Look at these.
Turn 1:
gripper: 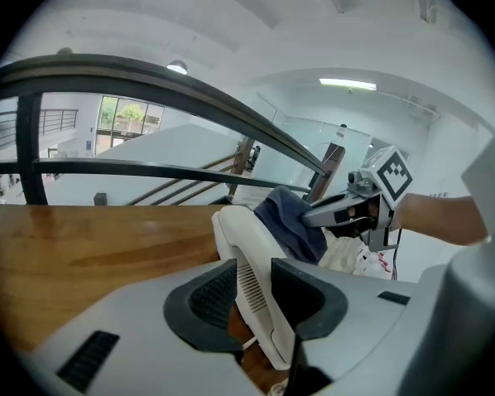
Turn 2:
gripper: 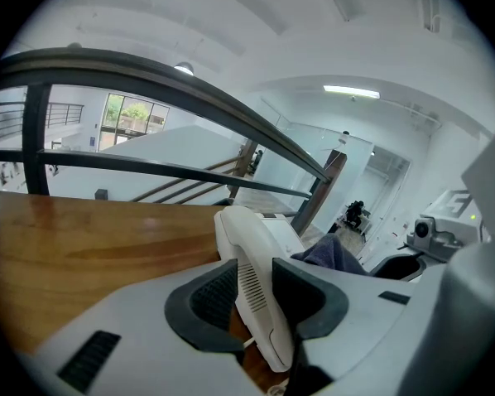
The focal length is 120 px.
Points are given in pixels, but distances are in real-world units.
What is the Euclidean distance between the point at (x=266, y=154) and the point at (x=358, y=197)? about 4.37m
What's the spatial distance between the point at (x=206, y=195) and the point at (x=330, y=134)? about 3.92m
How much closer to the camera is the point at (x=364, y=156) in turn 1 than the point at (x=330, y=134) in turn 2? 0.72m
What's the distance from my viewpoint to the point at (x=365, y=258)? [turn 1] about 1.51m
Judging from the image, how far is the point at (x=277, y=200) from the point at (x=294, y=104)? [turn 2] about 3.65m
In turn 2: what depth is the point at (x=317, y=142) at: about 3.46m
